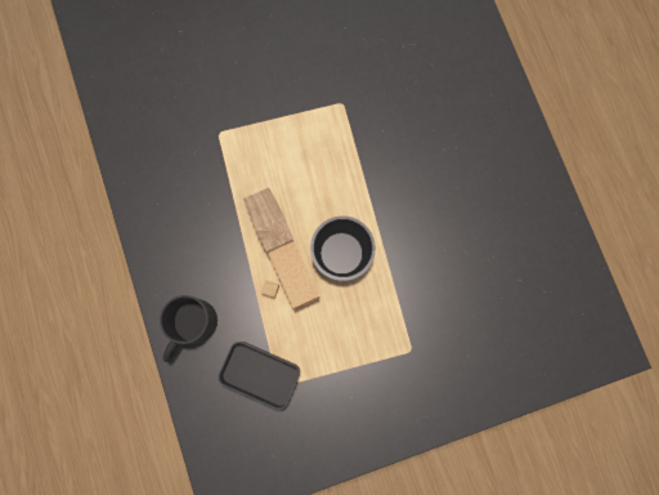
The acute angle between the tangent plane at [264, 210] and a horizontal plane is 45 degrees.
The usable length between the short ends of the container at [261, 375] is 11.3 centimeters.
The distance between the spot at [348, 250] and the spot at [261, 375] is 25.0 centimeters.
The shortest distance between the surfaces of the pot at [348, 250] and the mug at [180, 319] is 17.9 centimeters.
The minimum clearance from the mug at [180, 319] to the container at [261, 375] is 4.1 centimeters.
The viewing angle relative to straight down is 10 degrees.
